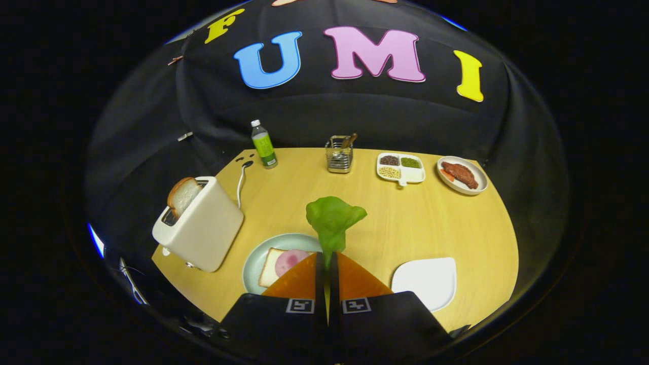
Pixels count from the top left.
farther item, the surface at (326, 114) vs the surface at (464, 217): surface at (326, 114)
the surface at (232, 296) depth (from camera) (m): 0.235
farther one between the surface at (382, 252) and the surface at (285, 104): surface at (285, 104)
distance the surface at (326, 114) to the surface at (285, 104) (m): 0.191
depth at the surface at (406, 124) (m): 0.585
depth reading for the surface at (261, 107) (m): 0.637
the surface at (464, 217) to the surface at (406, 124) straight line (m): 0.471
